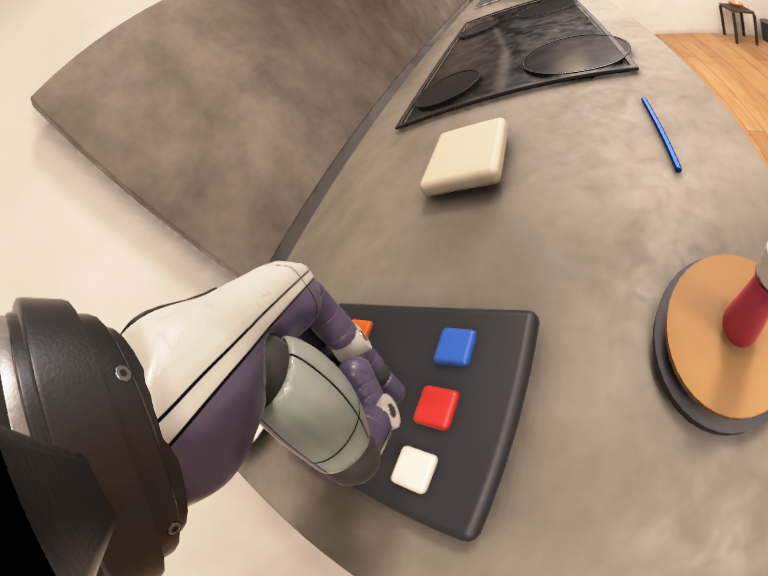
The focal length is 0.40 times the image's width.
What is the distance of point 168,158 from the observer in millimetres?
424

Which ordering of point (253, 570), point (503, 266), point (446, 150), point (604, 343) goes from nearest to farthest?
point (604, 343) → point (503, 266) → point (446, 150) → point (253, 570)

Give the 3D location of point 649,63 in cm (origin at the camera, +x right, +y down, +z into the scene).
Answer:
(41.0, -34.7, 25.7)

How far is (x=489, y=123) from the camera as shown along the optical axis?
33.6cm

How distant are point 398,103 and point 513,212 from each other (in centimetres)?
56.8

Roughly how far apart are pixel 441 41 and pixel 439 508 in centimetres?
135.8

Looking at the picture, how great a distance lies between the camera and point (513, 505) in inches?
5.91

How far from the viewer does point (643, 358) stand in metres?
0.148

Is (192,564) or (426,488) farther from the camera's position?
(192,564)

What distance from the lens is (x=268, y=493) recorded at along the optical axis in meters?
0.265

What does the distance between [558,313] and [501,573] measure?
0.188m

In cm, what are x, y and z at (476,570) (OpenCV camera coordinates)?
(6.0, 18.2, 13.4)

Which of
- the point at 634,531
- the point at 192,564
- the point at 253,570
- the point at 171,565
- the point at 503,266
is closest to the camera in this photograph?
the point at 634,531

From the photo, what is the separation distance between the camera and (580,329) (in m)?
0.188

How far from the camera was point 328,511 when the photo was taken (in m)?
0.219

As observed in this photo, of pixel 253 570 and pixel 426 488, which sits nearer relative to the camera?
pixel 426 488

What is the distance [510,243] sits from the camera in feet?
0.873

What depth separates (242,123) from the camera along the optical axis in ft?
1.734

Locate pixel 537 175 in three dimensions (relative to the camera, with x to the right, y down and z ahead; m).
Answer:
(0.165, -0.121, 0.289)

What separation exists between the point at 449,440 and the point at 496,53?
2.533 feet

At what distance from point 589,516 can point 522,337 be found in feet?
0.417

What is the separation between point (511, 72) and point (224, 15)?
0.645 metres

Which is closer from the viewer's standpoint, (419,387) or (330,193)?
(419,387)
